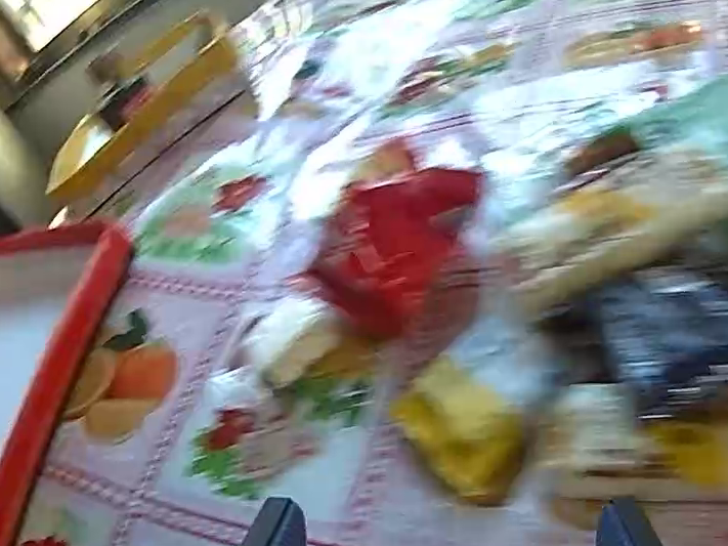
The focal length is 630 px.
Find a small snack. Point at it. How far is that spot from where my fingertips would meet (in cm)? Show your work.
Where the fingertips would meet: at (453, 527), depth ≈ 12.9 cm
Small snack: at (468, 411), depth ≈ 20.1 cm
Forward = object depth - fingertip depth = 20.1 - 12.9 = 7.2 cm
Right of the fingertips ≈ 0.5 cm
Down from the fingertips ≈ -1.8 cm
Total distance = √(forward² + right² + down²) = √(7.2² + 0.5² + (-1.8)²) = 7.4 cm
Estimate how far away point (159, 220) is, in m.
0.37
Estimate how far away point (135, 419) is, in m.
0.29
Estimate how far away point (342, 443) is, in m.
0.23
